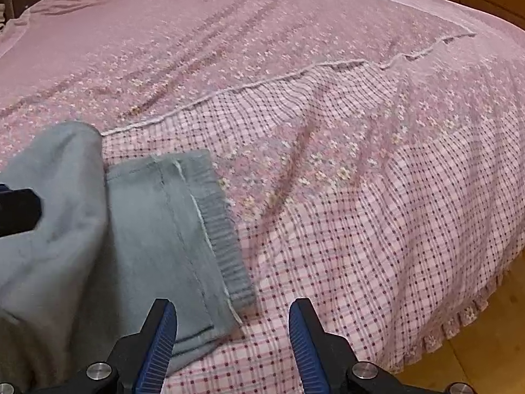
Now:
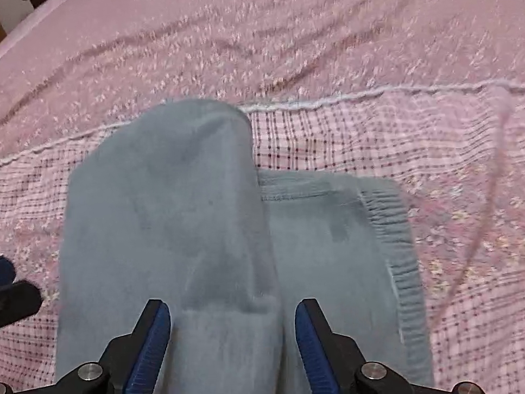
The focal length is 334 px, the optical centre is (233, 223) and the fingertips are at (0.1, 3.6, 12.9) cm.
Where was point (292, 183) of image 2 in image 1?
[128, 166]
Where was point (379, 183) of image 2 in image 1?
[191, 152]
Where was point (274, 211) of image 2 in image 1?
[114, 185]
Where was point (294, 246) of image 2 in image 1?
[128, 203]
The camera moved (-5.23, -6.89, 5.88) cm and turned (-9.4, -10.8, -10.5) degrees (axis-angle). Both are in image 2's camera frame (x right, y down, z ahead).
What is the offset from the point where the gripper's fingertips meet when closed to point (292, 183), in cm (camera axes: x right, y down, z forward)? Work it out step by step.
Match in image 1: (128, 166)
Lens distortion: small
With the camera's turn undone = (128, 166) rotated by (9.4, 10.8, 10.5) degrees = (208, 98)
Parallax in y = 98 − 183 = -85 px
Pixels from centre = 98 − 223 = -125 px
Depth = (focal length × move down − pixels from centre × move ahead) / parallax = (334 × (-6.89) − (-125) × 5.88) / (-85) = (-2301.26 − (-735)) / (-85) = -1566.26 / (-85) = 18.4 cm
Right of the camera = (x − centre x) × depth / focal length = (292 − 233) × 18.4 / 334 = 3.3 cm
Down from the camera = (y − centre y) × depth / focal length = (183 − 223) × 18.4 / 334 = -2.2 cm
Offset = (right, down, depth) − fingertips = (3.3, -2.2, 18.4) − (0.1, 3.6, 12.9) = (3.2, -5.8, 5.5) cm
Between the fingers? no
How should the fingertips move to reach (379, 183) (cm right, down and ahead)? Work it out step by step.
Match in image 1: (191, 152)
Lens distortion: too large to triangulate
Depth ≈ 16.8 cm
Right of the camera ≈ 7.9 cm
Down from the camera ≈ -2.1 cm
Offset = (right, down, depth) − fingertips = (7.9, -2.1, 16.8) − (0.1, 3.6, 12.9) = (7.8, -5.7, 3.9) cm
Between the fingers? no
